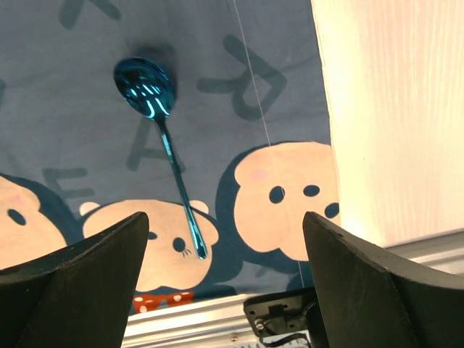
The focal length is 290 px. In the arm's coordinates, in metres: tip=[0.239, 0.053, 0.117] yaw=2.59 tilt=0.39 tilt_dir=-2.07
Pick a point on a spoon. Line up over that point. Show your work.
Spoon: at (146, 86)
Where the gripper would land: (228, 144)
Error right in the picture ≈ -0.058 m
Error up in the picture ≈ 0.050 m
Picture right, in the arm's axes = (cos(yaw), sin(yaw)) = (cos(2.59), sin(2.59)) = (-0.852, 0.524)
Picture up, in the arm's axes = (-sin(yaw), cos(yaw)) = (-0.524, -0.852)
Move = error right × picture right + error up × picture up = -0.058 × (-0.852, 0.524) + 0.050 × (-0.524, -0.852) = (0.023, -0.073) m
Goal = tip + move = (0.239, 0.053) + (0.023, -0.073) = (0.262, -0.020) m
Length of the move = √(0.023² + (-0.073)²) = 0.077 m
Lined up before the move (within 0.02 m)? 0.077 ≥ 0.02, so no
